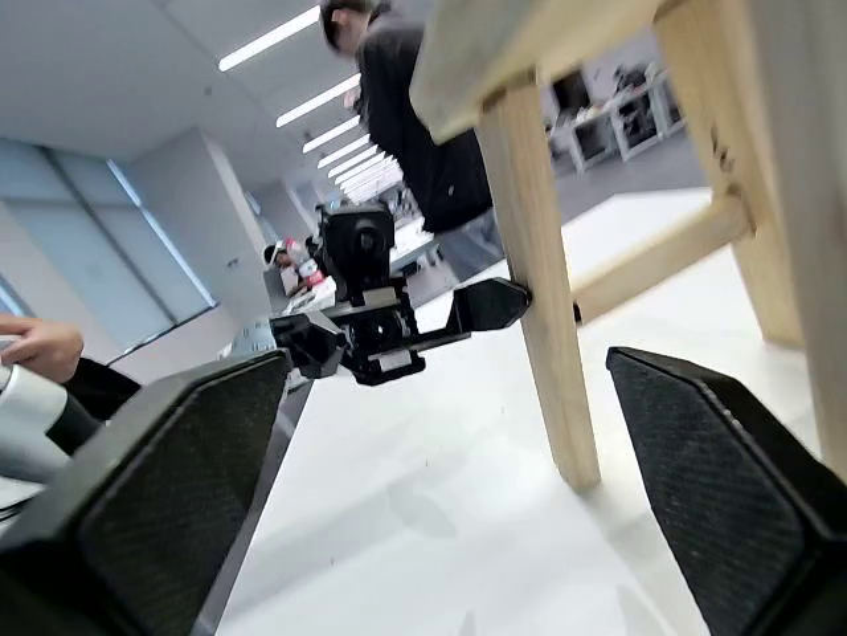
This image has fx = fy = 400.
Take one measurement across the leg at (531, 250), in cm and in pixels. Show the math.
Actual size ≈ 22.7 cm
Edges: (504, 90), (571, 484)
Apparent size = √((571 − 504)² + (484 − 90)²) = 400 px
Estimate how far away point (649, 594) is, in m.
0.19
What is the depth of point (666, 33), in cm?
22.6
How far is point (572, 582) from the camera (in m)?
0.21
